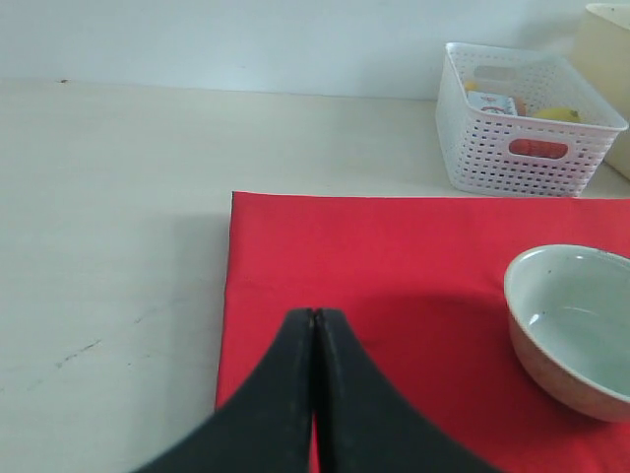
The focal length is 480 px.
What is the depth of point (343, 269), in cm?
36.7
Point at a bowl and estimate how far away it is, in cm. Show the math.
Pixel: (576, 326)
Edges: (566, 244), (566, 405)
Apparent size = 405 − 244 = 161 px
Physical size ≈ 10.7 cm
Depth = focal length × physical size / apparent size = 480 × 10.7 / 161 = 31.9 cm
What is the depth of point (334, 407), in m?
0.07
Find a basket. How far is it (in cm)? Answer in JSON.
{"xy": [512, 148], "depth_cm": 45.7}
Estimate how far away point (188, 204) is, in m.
0.44
